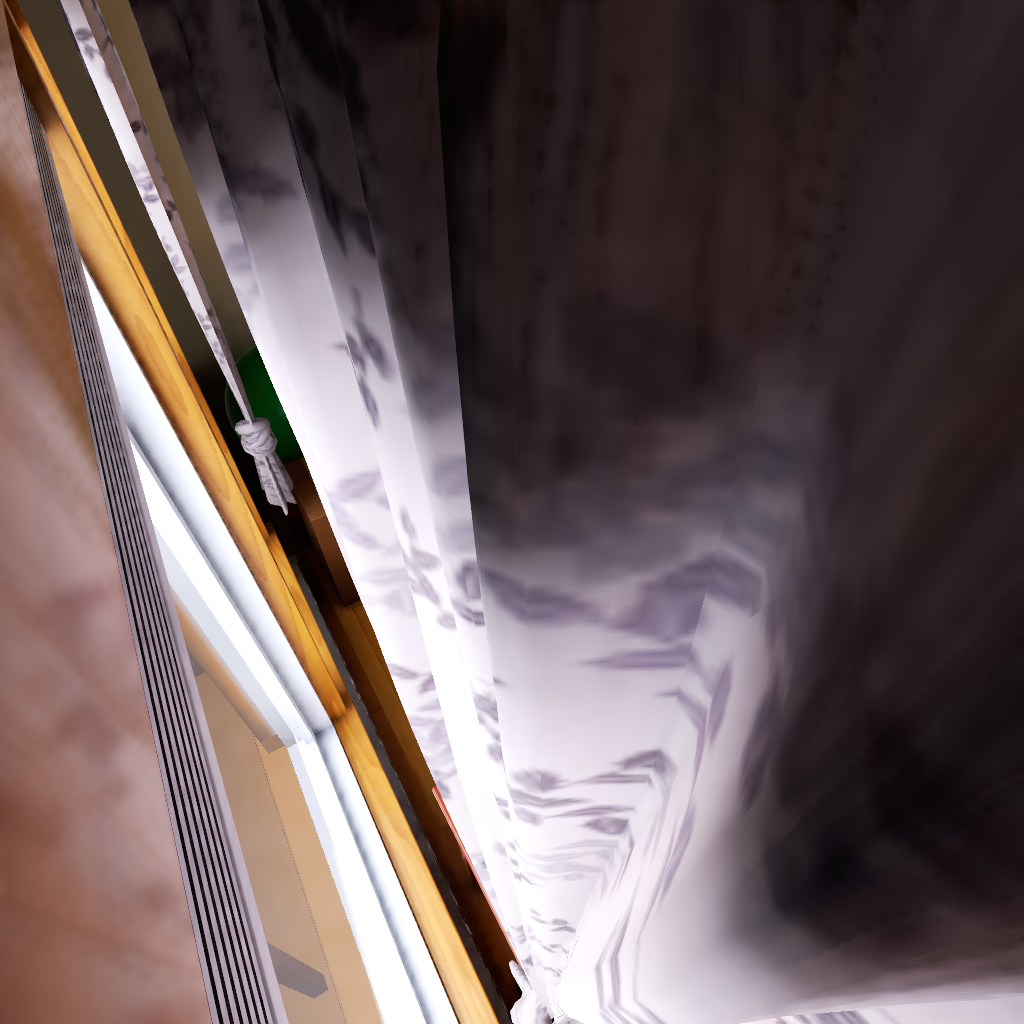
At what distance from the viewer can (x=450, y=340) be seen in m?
0.192

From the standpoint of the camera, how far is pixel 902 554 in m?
0.075

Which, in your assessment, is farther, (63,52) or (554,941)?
(63,52)

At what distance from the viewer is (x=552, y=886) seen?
0.444 m

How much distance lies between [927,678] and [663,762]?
210mm

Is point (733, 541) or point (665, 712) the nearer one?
point (733, 541)

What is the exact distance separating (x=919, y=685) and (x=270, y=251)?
355 millimetres

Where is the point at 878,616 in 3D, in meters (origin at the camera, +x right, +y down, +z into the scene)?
(0.046, 0.013, 0.077)

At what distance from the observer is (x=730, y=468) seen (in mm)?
138

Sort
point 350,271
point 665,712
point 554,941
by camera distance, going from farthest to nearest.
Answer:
1. point 554,941
2. point 350,271
3. point 665,712

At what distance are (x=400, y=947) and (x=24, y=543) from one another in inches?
65.33

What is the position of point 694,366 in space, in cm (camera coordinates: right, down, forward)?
(3.5, -2.8, 11.8)

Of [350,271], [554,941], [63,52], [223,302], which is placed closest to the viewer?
[350,271]

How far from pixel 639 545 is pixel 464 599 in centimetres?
14.2

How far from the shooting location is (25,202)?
0.187m

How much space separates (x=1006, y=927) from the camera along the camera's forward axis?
66 millimetres

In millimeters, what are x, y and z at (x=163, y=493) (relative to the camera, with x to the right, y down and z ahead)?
(-565, -30, 999)

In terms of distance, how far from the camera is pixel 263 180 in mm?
310

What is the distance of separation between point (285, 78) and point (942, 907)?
279 millimetres

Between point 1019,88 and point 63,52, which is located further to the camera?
point 63,52

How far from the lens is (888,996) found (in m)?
0.115

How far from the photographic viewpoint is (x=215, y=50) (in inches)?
11.01

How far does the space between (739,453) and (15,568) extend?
0.125 metres
